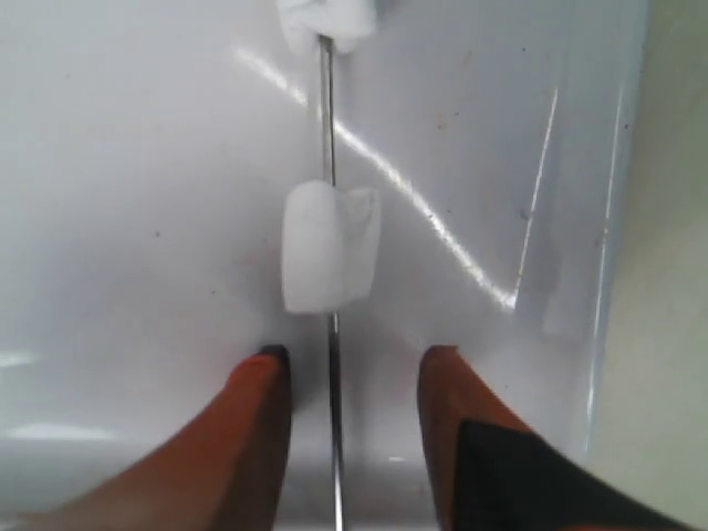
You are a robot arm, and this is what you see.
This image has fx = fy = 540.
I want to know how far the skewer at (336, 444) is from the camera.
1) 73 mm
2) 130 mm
2)
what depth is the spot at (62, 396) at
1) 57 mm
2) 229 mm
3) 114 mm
3)
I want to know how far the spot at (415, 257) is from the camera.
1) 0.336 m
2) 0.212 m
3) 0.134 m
3)
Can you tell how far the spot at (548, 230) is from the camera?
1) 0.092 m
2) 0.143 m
2)
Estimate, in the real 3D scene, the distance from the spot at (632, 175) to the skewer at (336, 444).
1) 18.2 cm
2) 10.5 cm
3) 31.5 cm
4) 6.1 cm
2)
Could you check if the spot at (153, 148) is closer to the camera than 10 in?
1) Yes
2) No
1)
